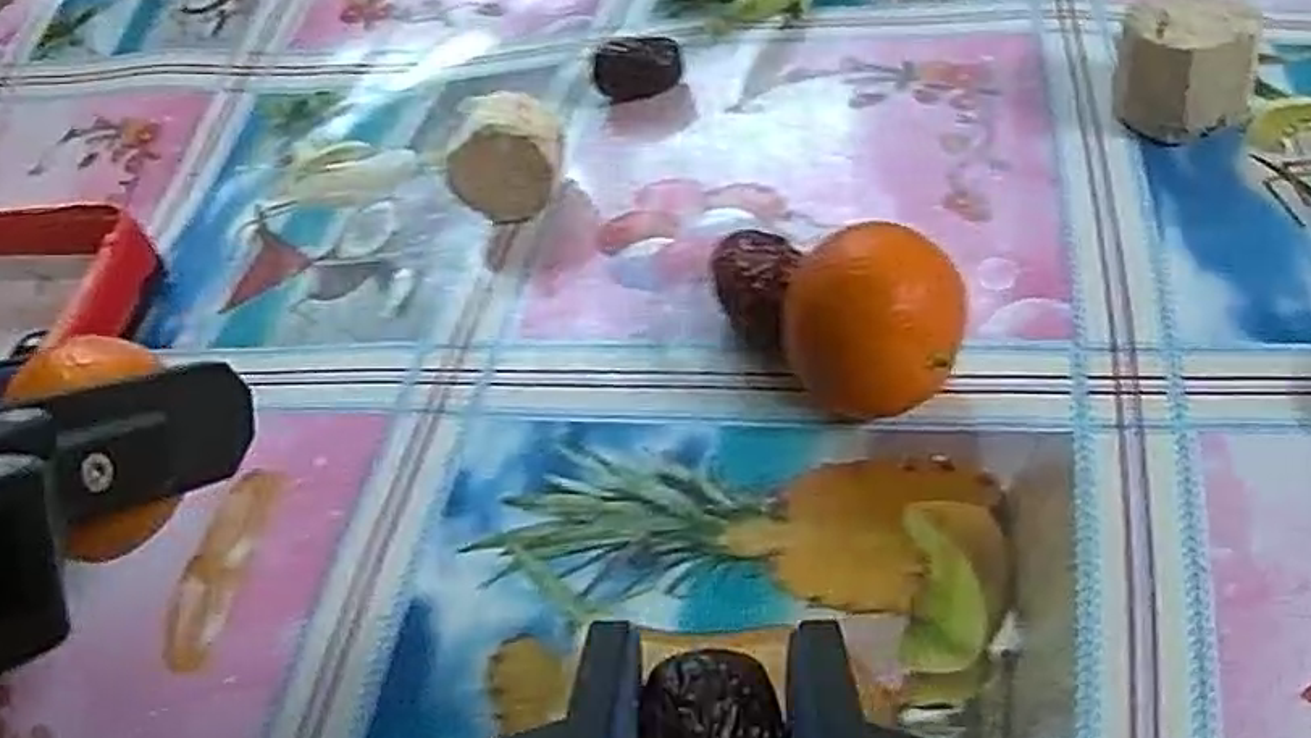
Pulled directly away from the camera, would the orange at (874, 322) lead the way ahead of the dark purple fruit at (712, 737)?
Yes.
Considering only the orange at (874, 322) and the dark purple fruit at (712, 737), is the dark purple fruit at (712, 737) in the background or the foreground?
The foreground.
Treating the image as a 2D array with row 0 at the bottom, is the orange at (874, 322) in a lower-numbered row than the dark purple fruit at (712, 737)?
No.
